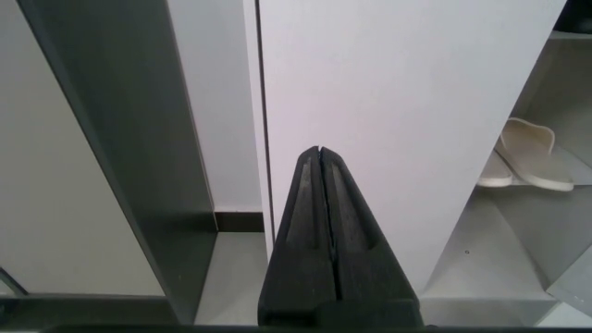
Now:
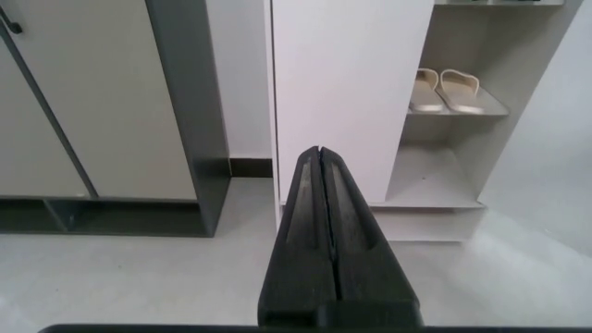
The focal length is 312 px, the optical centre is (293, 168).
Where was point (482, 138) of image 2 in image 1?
[552, 206]
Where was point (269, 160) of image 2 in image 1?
[260, 213]
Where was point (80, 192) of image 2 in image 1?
[2, 291]
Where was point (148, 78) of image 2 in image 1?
[65, 157]
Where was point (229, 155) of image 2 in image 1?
[214, 208]
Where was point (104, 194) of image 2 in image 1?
[33, 291]
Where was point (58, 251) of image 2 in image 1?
out of view
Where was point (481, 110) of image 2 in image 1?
[570, 186]
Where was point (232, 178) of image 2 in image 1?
[219, 234]
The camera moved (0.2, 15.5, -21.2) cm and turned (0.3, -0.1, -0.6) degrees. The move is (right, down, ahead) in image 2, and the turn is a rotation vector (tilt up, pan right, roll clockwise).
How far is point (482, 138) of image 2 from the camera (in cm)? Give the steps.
Match in image 1: (552, 206)
Lens distortion: small
Without the rotation = (552, 206) rotated by (-0.3, 0.1, 0.6) degrees = (553, 210)
Disparity in y = 210 − 138 = 72 px
Pixels from centre = 210 − 168 = 42 px
Depth = (focal length × move down − pixels from centre × move ahead) ÷ disparity = (312 × 15.5 − 42 × (-21.2)) ÷ 72 = (4836 − (-890.4)) ÷ 72 = 5726.4 ÷ 72 = 79.5 cm
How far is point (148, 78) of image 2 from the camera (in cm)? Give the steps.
Match in image 1: (65, 157)
Lens distortion: small
Without the rotation = (65, 157) rotated by (-0.3, 0.1, 0.6) degrees = (66, 156)
Disparity in x = 66 − 148 = -82 px
Pixels from centre = 66 − 293 = -227 px
Depth = (focal length × move right − pixels from centre × move ahead) ÷ disparity = (312 × 0.2 − (-227) × (-21.2)) ÷ (-82) = (62.4 − 4812.4) ÷ (-82) = -4750 ÷ (-82) = 57.9 cm
